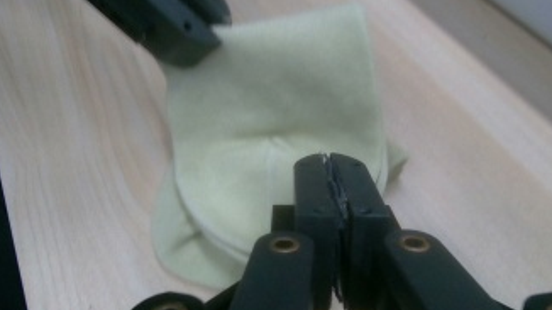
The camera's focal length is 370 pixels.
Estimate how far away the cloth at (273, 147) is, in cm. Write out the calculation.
Actual size ≈ 7.0 cm
Endpoints: (173, 166), (383, 128)
Size in pixels = √((383 − 173)² + (166 − 128)²) = 213 px
Depth = focal length × actual size / size in pixels = 370 × 7.0 / 213 = 12.2 cm
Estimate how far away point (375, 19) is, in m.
0.191
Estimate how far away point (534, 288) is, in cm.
12.6
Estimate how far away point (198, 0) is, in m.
0.120
